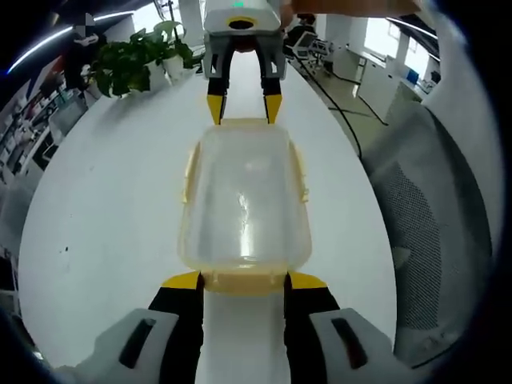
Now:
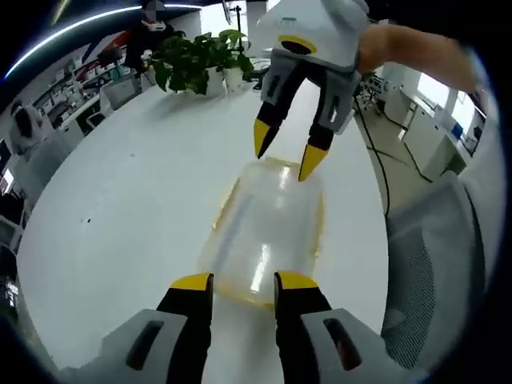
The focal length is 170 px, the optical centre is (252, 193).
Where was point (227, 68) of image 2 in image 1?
[166, 58]
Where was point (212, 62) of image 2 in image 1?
[151, 56]
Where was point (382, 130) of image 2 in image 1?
[337, 89]
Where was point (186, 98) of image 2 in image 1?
[132, 99]
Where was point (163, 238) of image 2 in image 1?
[139, 233]
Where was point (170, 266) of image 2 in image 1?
[153, 261]
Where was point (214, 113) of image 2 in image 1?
[162, 103]
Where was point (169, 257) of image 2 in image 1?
[149, 251]
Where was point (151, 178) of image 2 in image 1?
[114, 180]
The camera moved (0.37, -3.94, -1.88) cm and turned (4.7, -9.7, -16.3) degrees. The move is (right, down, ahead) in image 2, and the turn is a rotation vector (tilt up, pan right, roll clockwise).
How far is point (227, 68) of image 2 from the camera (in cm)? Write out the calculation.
Same point in image 1: (166, 58)
Lens distortion: too large to triangulate
Depth by eye ≈ 48.2 cm
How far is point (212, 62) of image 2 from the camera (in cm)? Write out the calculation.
Same point in image 1: (151, 56)
Lens distortion: too large to triangulate
Depth by eye ≈ 43.7 cm
